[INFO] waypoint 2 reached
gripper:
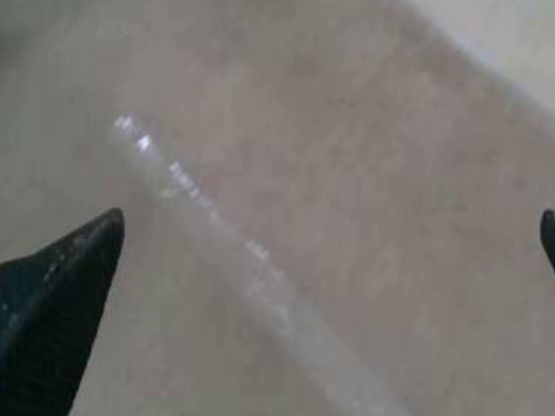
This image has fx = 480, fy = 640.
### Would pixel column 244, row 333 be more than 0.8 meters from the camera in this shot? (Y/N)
N

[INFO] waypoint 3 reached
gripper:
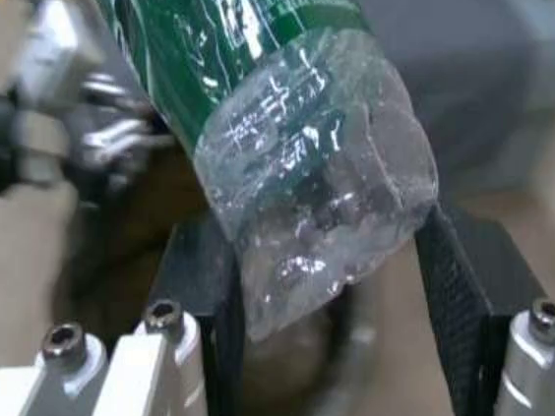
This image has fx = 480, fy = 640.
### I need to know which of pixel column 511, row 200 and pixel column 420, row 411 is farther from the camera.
I think pixel column 511, row 200.

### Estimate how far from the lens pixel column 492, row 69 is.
It's 0.875 meters away.

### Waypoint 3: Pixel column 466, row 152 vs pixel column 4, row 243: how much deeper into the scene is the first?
Estimated 0.146 meters.

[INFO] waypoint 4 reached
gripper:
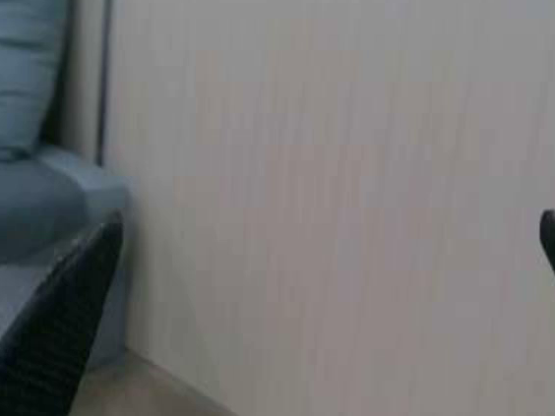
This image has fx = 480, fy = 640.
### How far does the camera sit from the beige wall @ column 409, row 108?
Approximately 0.615 meters.

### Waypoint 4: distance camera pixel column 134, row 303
I'd say 1.001 meters.

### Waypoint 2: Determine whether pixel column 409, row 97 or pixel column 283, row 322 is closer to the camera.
Pixel column 283, row 322 is closest.

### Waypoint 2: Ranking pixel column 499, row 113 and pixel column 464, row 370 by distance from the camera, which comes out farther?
That's pixel column 499, row 113.

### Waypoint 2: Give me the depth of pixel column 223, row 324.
0.467 meters, roughly.

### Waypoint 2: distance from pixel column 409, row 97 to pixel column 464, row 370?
Close to 0.301 meters.

